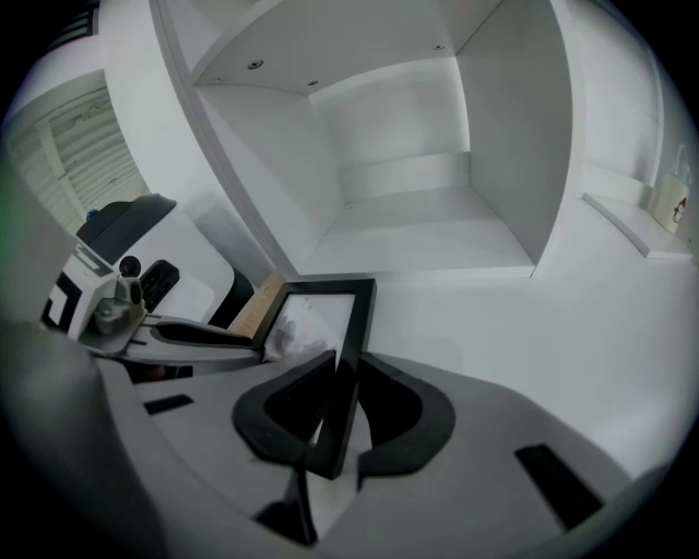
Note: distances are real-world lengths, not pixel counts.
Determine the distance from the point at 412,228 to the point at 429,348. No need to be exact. 15 centimetres
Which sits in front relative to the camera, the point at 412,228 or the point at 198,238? the point at 412,228
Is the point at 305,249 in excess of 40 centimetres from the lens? no
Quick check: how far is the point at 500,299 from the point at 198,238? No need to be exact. 66 centimetres
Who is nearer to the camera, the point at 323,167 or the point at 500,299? the point at 500,299
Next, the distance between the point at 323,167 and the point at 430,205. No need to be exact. 19 centimetres
